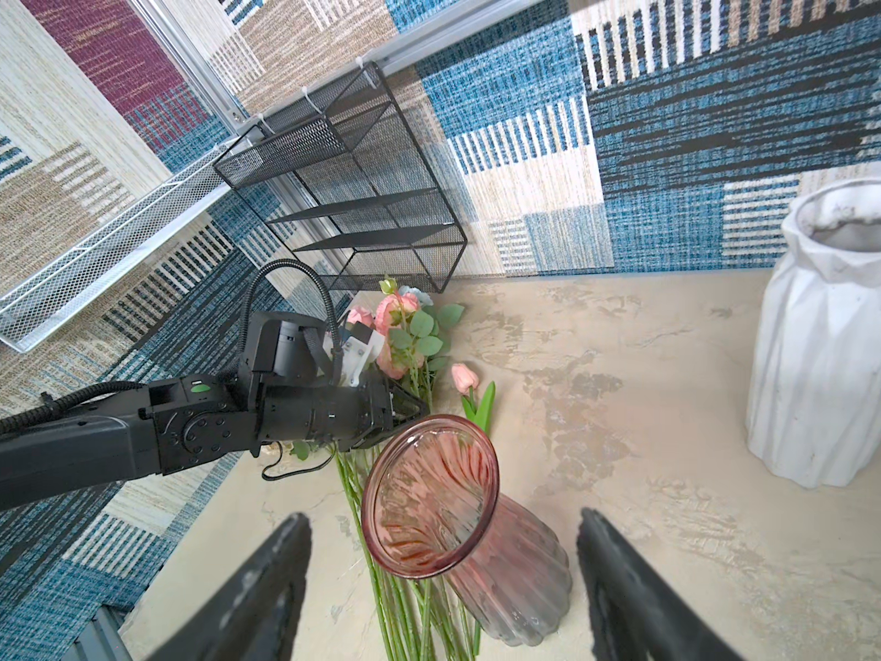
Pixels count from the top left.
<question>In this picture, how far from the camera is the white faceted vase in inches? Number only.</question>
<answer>8.0</answer>
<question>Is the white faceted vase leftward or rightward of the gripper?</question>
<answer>right</answer>
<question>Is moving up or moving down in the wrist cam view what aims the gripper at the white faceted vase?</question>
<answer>up</answer>
